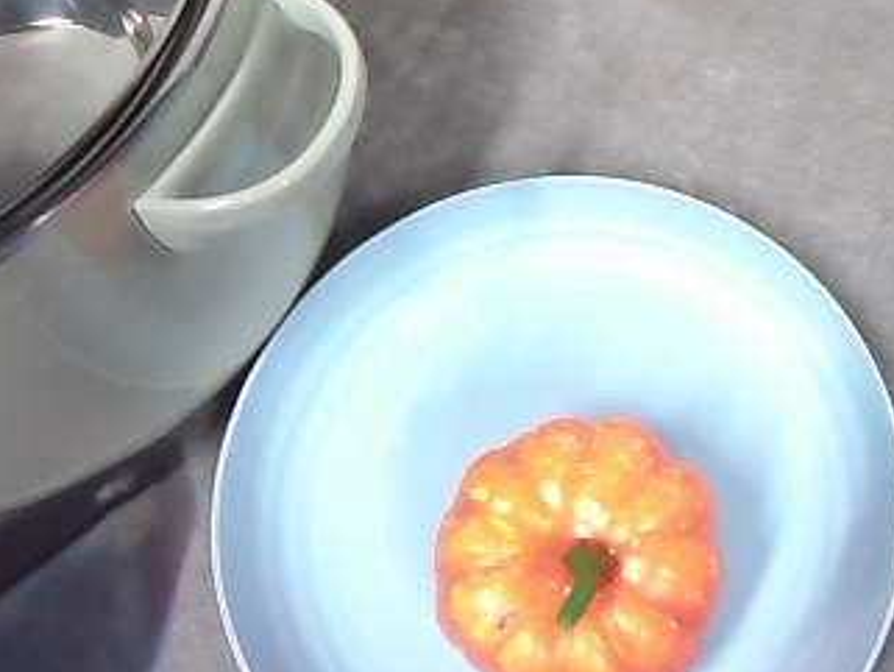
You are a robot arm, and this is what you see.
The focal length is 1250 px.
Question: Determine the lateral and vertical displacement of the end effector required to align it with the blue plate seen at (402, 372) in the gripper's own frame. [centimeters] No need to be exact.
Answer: left by 7, then down by 11

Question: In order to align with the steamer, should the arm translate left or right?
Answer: left

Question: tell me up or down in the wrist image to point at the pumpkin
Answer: down

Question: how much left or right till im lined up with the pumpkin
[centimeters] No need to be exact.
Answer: left by 1

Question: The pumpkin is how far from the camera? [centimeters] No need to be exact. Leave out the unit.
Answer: 32

